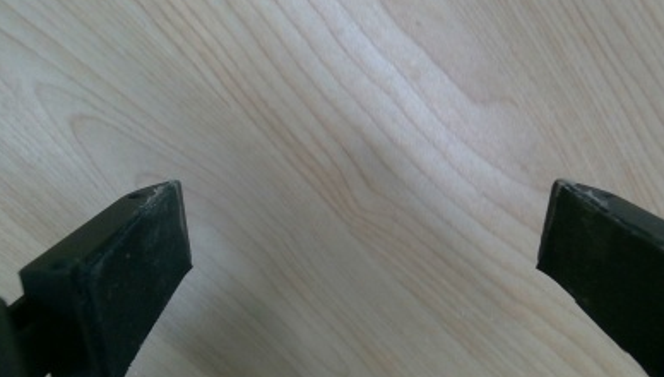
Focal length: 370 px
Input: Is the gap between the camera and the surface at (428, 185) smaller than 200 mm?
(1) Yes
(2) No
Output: (1)
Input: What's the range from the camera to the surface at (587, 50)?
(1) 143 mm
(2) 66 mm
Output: (1)
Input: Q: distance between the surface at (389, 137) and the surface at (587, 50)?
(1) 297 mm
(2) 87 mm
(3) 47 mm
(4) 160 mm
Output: (2)
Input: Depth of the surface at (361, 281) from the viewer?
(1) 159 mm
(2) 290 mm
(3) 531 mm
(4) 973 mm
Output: (1)
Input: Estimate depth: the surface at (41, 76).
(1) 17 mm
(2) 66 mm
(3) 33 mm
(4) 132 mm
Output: (4)
